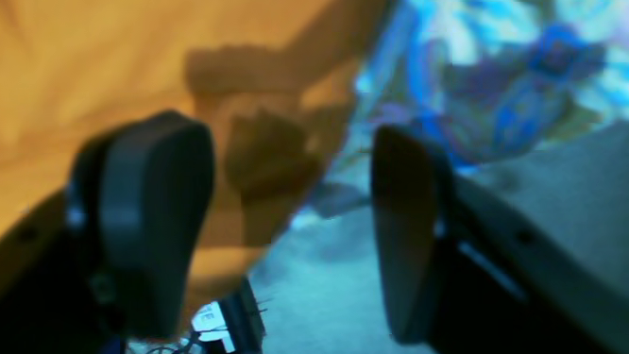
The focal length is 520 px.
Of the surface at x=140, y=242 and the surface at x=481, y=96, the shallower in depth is the surface at x=140, y=242.
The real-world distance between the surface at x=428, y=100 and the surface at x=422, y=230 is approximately eight centimetres.
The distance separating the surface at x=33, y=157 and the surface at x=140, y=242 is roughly eleven centimetres.
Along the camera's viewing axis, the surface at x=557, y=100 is seventeen centimetres out.
